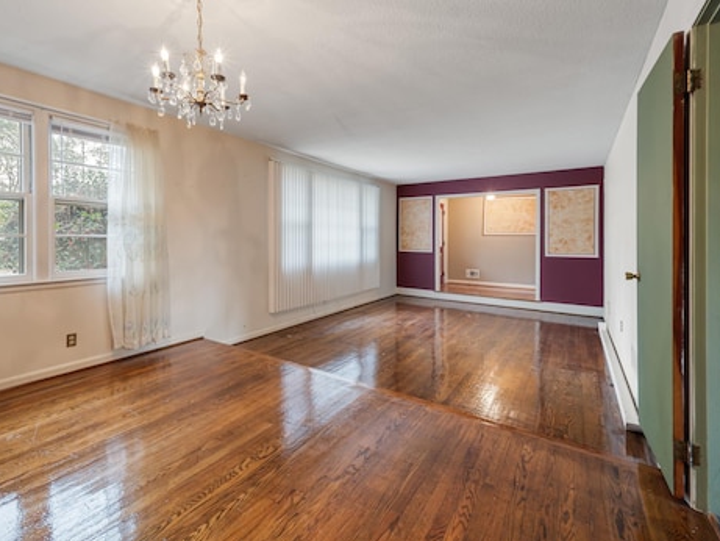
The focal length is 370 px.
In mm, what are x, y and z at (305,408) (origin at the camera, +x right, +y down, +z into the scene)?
(-381, 902, 2458)

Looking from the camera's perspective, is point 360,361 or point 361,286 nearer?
point 360,361

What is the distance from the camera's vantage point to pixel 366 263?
699 centimetres

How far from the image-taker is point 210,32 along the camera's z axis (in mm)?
2010

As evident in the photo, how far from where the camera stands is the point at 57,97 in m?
2.59

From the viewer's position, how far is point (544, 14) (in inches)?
79.7

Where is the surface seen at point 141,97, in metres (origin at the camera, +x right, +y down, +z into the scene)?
(-1.98, -1.56, 2.99)

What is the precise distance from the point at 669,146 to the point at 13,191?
3.98 metres

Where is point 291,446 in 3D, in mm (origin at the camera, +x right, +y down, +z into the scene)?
(-390, 945, 2026)

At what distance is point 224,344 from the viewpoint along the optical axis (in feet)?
12.3

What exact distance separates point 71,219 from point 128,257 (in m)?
0.54

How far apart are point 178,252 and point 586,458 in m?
3.53

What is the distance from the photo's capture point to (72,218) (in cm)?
283

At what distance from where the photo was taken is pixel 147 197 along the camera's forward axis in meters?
3.15

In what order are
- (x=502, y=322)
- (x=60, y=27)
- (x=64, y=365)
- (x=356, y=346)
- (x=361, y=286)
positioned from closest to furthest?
(x=60, y=27) → (x=64, y=365) → (x=356, y=346) → (x=502, y=322) → (x=361, y=286)

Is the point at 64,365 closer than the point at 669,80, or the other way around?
the point at 669,80

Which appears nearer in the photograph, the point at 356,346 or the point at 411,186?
the point at 356,346

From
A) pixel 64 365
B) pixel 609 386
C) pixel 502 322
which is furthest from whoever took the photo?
pixel 502 322

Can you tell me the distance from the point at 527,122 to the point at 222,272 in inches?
144

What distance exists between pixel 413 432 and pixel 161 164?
3123 millimetres

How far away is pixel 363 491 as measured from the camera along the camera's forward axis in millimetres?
1716

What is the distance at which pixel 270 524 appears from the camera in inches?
58.4

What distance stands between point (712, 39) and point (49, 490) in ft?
10.8
